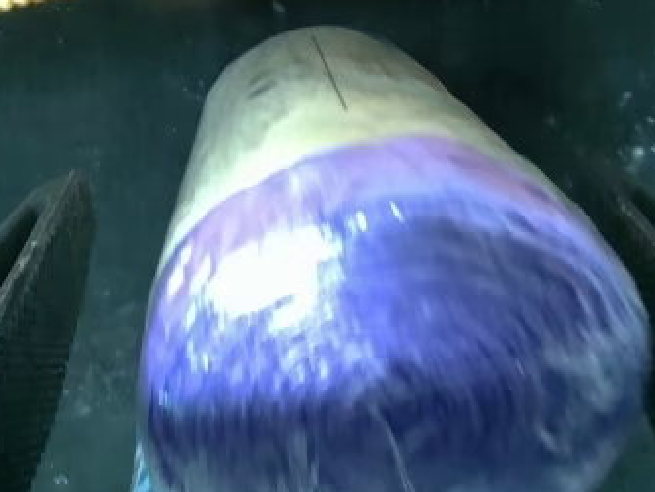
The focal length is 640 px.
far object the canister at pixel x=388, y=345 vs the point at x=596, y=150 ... the point at x=596, y=150
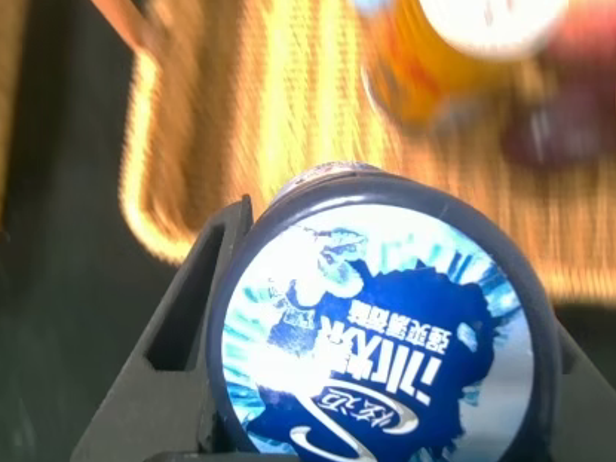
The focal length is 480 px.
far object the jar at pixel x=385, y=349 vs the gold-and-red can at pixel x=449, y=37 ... the gold-and-red can
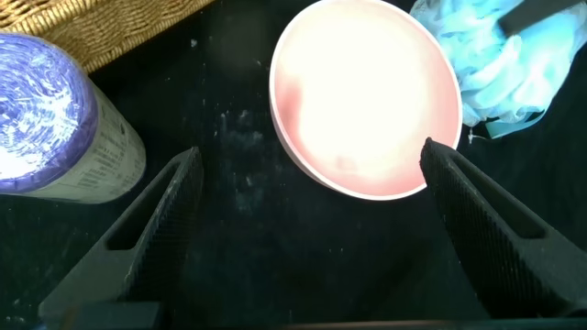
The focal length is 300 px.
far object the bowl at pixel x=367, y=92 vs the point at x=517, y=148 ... the point at x=517, y=148
